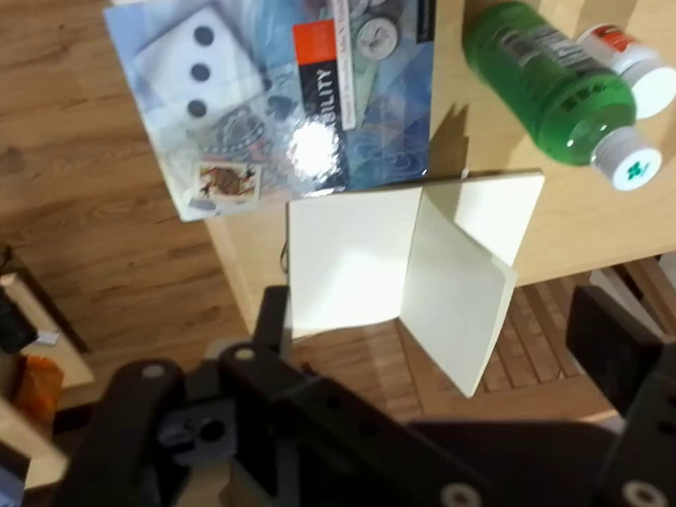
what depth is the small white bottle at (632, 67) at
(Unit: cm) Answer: about 41.4 cm
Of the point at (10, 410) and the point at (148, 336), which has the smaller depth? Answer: the point at (10, 410)
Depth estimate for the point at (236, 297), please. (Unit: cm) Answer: about 60.8 cm
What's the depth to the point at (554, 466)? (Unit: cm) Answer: about 8.6 cm
